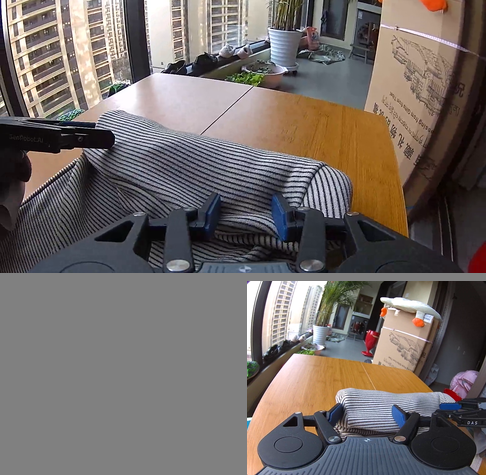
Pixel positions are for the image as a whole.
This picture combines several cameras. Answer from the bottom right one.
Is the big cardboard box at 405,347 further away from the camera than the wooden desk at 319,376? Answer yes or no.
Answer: yes
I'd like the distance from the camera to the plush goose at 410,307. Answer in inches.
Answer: The depth is 25.1 inches.
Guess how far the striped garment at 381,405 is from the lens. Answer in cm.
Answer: The depth is 15.3 centimetres.
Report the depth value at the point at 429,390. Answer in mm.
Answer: 388 millimetres.
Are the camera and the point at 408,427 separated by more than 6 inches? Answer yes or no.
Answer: no
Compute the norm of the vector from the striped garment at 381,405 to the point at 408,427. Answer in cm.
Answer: Close to 8.1 centimetres.
